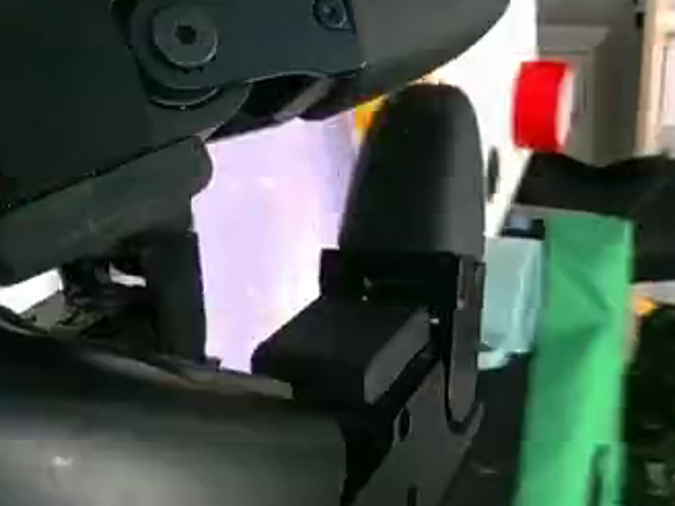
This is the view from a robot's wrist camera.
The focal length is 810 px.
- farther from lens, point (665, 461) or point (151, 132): Point (665, 461)
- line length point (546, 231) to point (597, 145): 0.94 metres
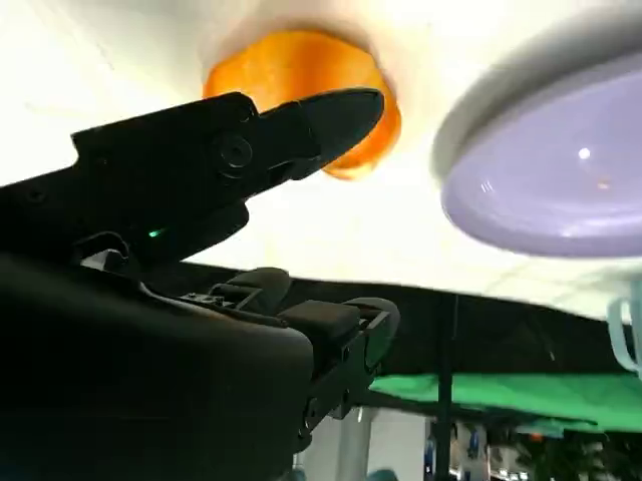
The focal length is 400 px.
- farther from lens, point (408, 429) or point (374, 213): Point (408, 429)
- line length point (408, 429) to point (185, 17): 1.73 metres
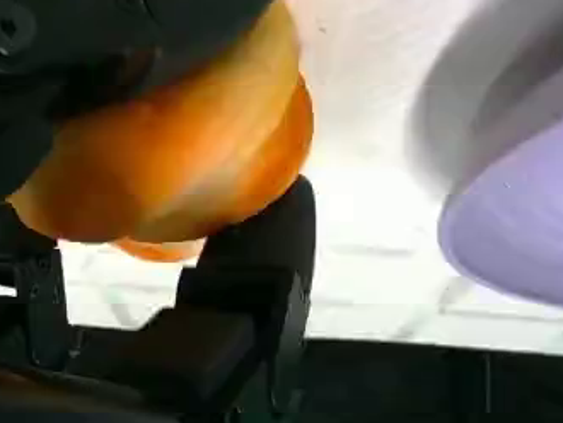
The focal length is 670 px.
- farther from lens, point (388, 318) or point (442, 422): Point (442, 422)
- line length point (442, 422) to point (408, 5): 0.67 metres
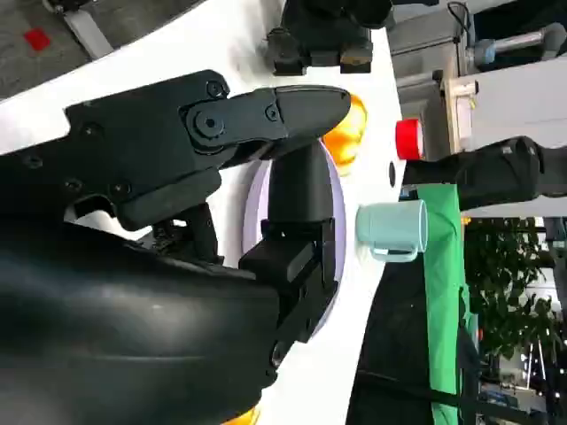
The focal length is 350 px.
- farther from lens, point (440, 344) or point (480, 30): Point (480, 30)
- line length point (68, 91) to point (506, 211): 2.68 metres
